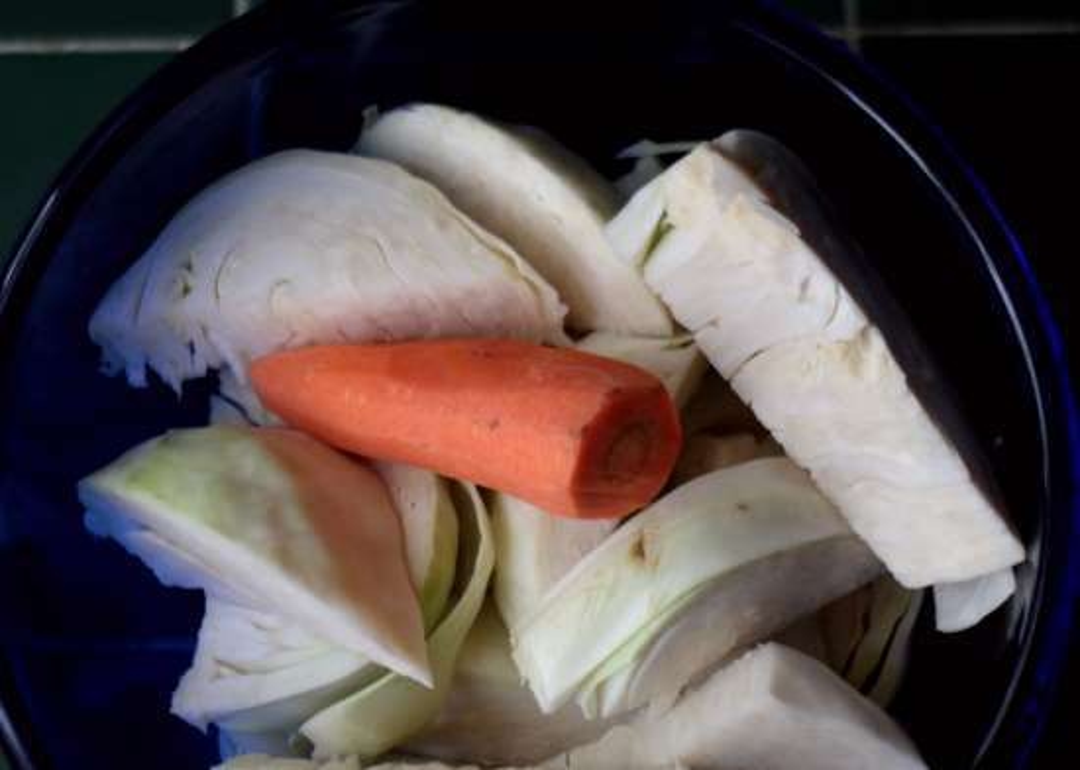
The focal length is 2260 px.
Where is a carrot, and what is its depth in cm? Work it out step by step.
Location: (487, 415)
Opposite edges: (252, 376), (676, 450)
Span in pixels = √((676 − 252)² + (450 − 376)²) = 430 px
True span ≈ 8.9 cm
Depth = focal length × true span ÷ span in pixels = 2260 × 8.9 ÷ 430 = 46.8 cm
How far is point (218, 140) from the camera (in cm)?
50.0
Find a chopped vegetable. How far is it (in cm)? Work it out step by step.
Location: (315, 272)
Opposite edges: (107, 295), (515, 252)
Span in pixels = √((515 − 107)² + (295 − 252)²) = 410 px
True span ≈ 8.8 cm
Depth = focal length × true span ÷ span in pixels = 2260 × 8.8 ÷ 410 = 48.5 cm
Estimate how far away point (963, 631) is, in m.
0.491
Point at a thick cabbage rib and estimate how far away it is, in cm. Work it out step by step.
Location: (810, 364)
Opposite edges: (660, 175), (974, 576)
Span in pixels = √((974 − 660)² + (576 − 175)²) = 509 px
True span ≈ 10.4 cm
Depth = focal length × true span ÷ span in pixels = 2260 × 10.4 ÷ 509 = 46.2 cm
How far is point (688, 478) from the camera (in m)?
0.483
